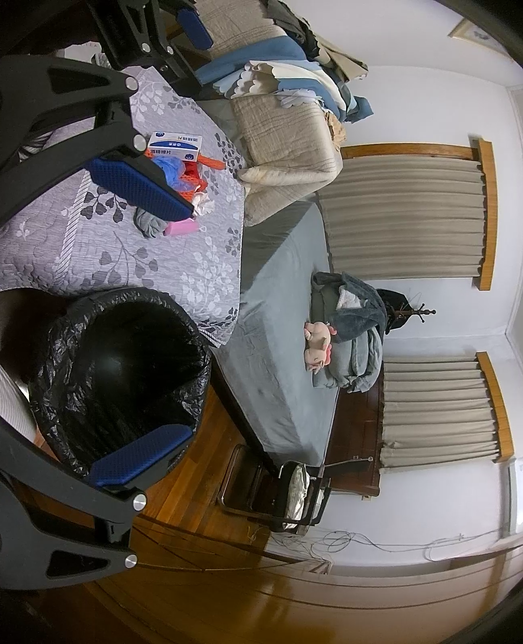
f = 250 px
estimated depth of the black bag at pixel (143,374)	0.48 m.
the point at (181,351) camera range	0.47 m.
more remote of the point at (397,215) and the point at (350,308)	The point at (397,215).
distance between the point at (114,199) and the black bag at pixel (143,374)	0.35 m.
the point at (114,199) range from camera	0.32 m.
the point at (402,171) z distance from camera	1.88 m.
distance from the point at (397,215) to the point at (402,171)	0.51 m.
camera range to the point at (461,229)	1.94 m.
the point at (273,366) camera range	1.10 m.
